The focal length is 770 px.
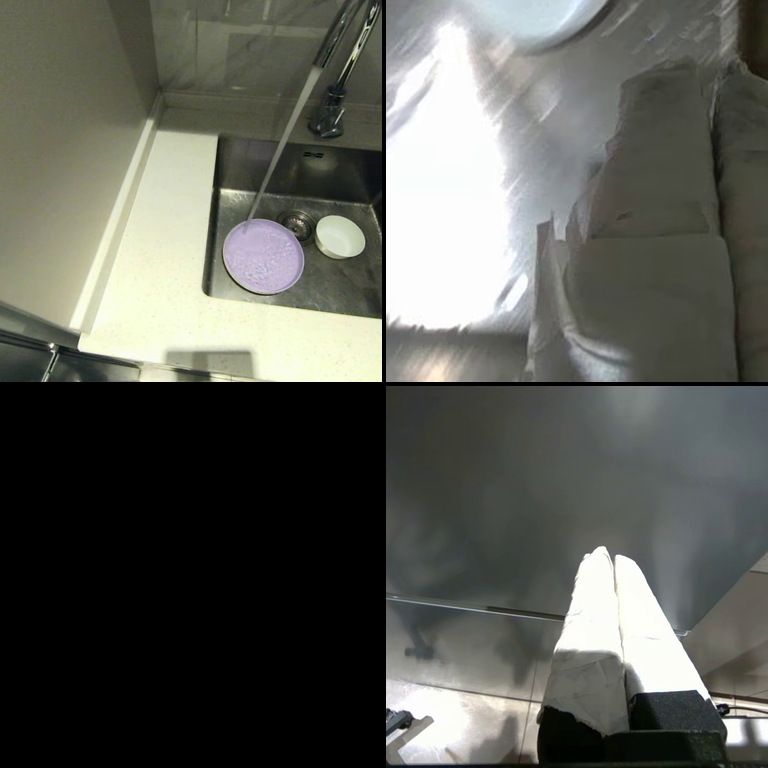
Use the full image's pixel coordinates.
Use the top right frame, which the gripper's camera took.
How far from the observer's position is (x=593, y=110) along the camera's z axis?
491 millimetres

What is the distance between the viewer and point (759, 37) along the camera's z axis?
18.35 inches

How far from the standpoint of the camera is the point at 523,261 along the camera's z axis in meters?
0.478

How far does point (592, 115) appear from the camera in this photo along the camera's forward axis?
491 millimetres
